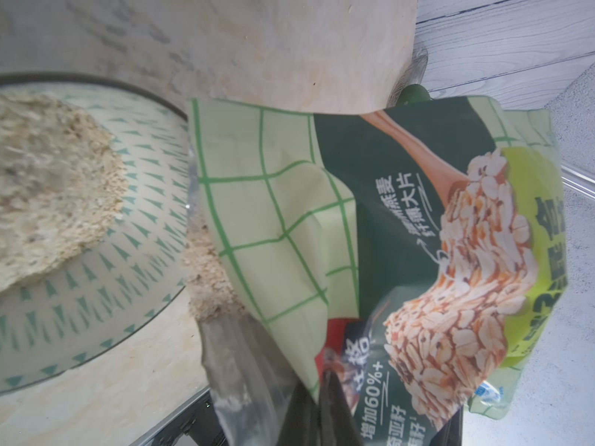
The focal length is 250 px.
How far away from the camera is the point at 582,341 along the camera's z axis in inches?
18.44

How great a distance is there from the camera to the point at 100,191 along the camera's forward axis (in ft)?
0.40

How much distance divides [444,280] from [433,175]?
4.0cm

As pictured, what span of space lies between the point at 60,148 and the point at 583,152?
721 mm

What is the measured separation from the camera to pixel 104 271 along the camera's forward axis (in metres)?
0.14

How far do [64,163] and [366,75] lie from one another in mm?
361

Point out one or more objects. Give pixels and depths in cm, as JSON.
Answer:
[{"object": "bowl", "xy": [130, 270], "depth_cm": 14.8}]

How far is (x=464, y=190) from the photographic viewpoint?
10.0 centimetres

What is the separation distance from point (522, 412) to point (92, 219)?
0.81 m

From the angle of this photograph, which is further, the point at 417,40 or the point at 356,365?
the point at 417,40

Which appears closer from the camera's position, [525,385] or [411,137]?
[411,137]

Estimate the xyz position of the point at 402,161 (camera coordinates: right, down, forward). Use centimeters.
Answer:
(4.4, -2.3, 10.2)

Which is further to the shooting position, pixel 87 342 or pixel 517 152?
pixel 87 342

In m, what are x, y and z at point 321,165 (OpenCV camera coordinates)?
(0.010, -0.020, 0.094)

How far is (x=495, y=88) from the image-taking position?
455 millimetres

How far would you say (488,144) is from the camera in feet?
0.35

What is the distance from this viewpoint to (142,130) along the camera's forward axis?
109 millimetres

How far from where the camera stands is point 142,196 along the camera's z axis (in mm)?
140
